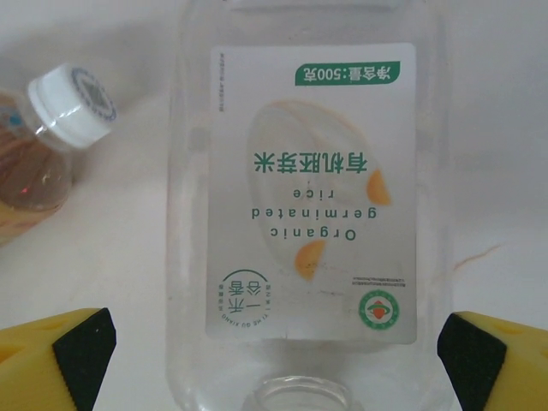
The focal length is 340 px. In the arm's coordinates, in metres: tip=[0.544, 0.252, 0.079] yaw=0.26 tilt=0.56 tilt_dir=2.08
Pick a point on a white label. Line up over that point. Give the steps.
White label: at (311, 246)
Going straight down, the gripper lands at: (296, 289)
Error right in the image ≈ 0.007 m
Error up in the image ≈ 0.019 m
Image right, in the arm's axes = (cos(yaw), sin(yaw)) = (cos(0.26), sin(0.26)) = (0.966, 0.257)
Image up, in the arm's axes = (-sin(yaw), cos(yaw)) = (-0.257, 0.966)
Move = error right × image right + error up × image up = 0.007 × (0.966, 0.257) + 0.019 × (-0.257, 0.966) = (0.002, 0.020) m
New position = tip + move = (0.544, 0.252) + (0.002, 0.020) = (0.546, 0.272) m
Length of the move = √(0.002² + 0.020²) = 0.02010 m
Lined up before the move (within 0.02 m)? 0.02010 ≥ 0.02, so no
